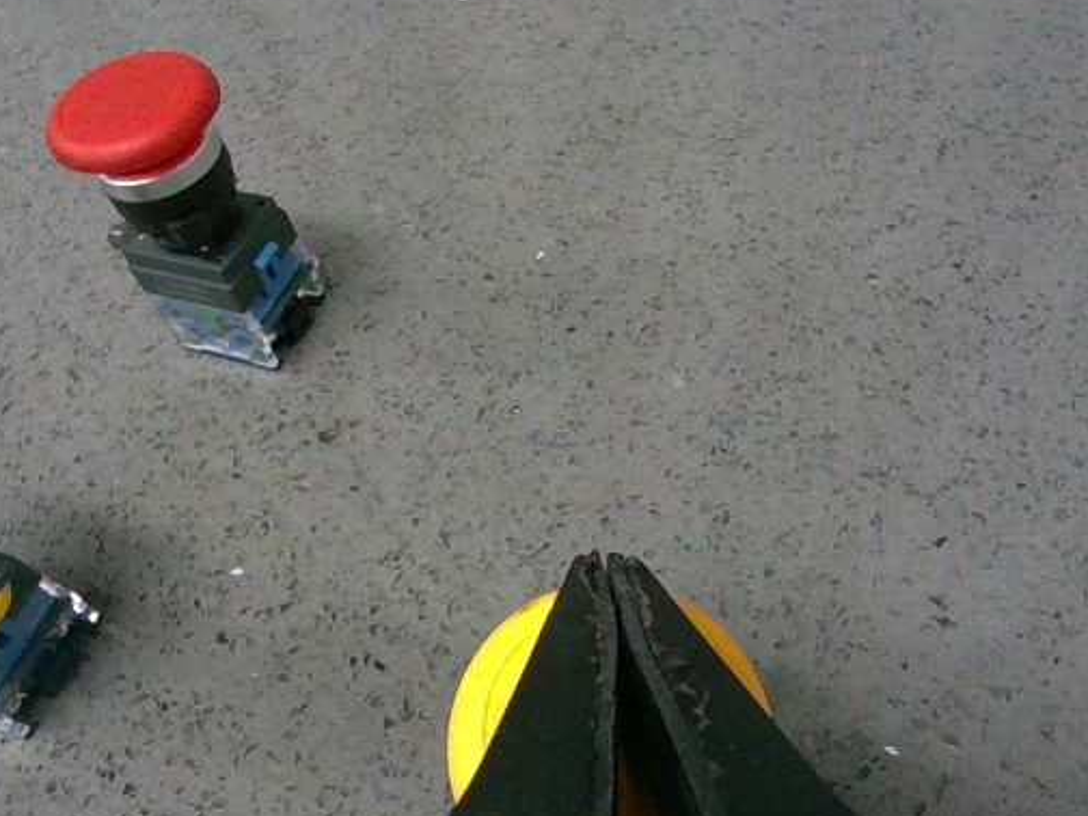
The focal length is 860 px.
To centre the red button at pixel (139, 115) in a zoomed-in view, which direction should the image itself be dragged, left or right?
Answer:
right
If this image were projected onto a see-through screen, is the red button at pixel (139, 115) on the right or left for viewers behind the screen?
Answer:
right
